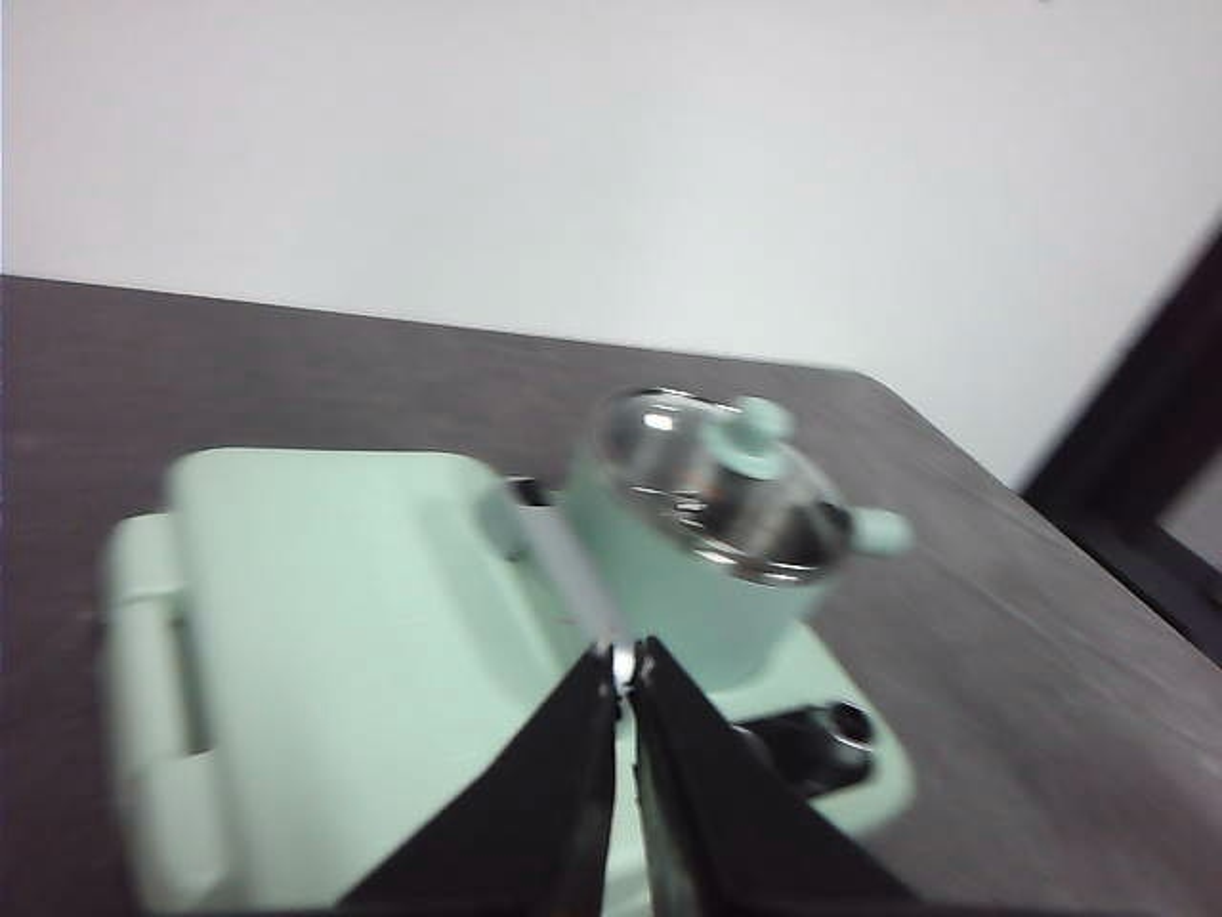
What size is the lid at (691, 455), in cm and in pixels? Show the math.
Actual size ≈ 15.1 cm
Edge pixels: (601, 406), (846, 539)
Size in pixels = √((846 - 601)² + (539 - 406)²) = 279 px
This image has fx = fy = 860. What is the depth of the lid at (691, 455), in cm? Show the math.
Distance = focal length × actual size / size in pixels = 860 × 15.1 / 279 = 46.5 cm
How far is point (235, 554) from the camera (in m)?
0.364
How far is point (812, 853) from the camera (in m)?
0.072
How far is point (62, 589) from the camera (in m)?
0.424
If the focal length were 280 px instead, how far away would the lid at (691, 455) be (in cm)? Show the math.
Distance = focal length × actual size / size in pixels = 280 × 15.1 / 279 = 15.2 cm
